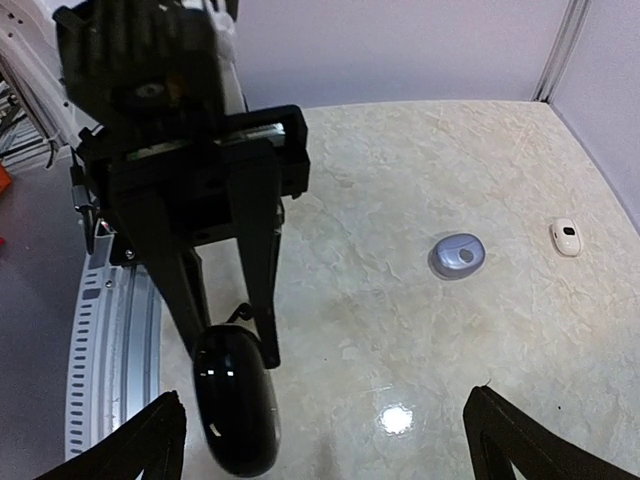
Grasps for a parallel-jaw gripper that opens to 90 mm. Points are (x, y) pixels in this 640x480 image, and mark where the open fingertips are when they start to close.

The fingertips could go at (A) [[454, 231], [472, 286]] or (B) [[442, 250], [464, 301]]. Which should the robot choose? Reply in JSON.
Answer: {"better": "A", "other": "finger_hits_object"}

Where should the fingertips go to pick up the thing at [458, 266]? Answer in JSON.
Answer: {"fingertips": [[427, 272], [487, 255]]}

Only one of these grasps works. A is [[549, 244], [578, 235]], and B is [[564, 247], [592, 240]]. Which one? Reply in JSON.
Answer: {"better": "A", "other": "finger_hits_object"}

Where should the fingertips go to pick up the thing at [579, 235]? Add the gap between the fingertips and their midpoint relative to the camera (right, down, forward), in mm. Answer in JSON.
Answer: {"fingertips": [[548, 214], [573, 268]], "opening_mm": 87, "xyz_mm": [322, 3, 380]}

